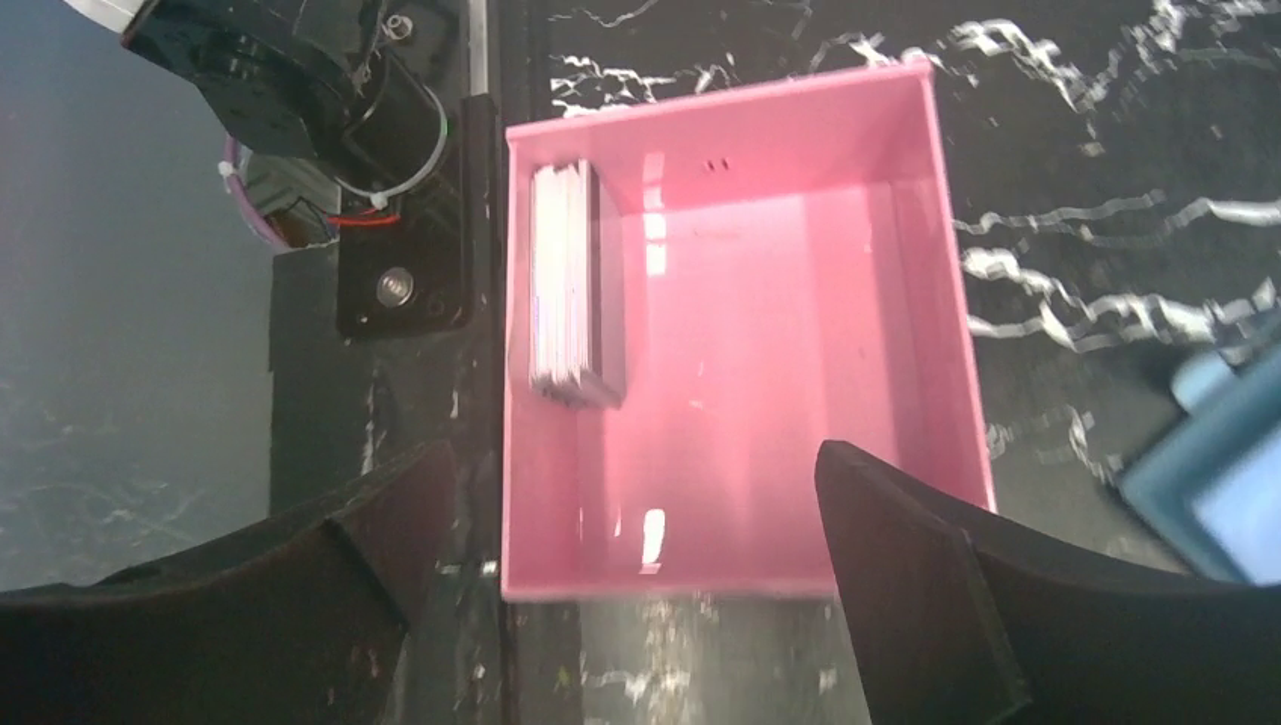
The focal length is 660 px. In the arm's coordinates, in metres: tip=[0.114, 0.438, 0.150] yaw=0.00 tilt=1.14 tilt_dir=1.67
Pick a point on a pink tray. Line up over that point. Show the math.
Pink tray: at (775, 182)
Spot straight below the gripper: (685, 490)
Offset right in the picture ≈ 0.045 m
Offset up in the picture ≈ 0.126 m
Picture right, in the arm's axes = (cos(yaw), sin(yaw)) = (cos(0.00), sin(0.00)) = (1.000, 0.000)
Picture up, in the arm's axes = (-sin(yaw), cos(yaw)) = (0.000, 1.000)
Move = offset right × picture right + offset up × picture up = 0.045 × (1.000, 0.000) + 0.126 × (0.000, 1.000) = (0.045, 0.126) m
New position = tip + move = (0.114, 0.438) + (0.045, 0.126) = (0.159, 0.564) m
Length of the move = √(0.045² + 0.126²) = 0.134 m
Already lined up (within 0.02 m)? 0.134 ≥ 0.02, so no
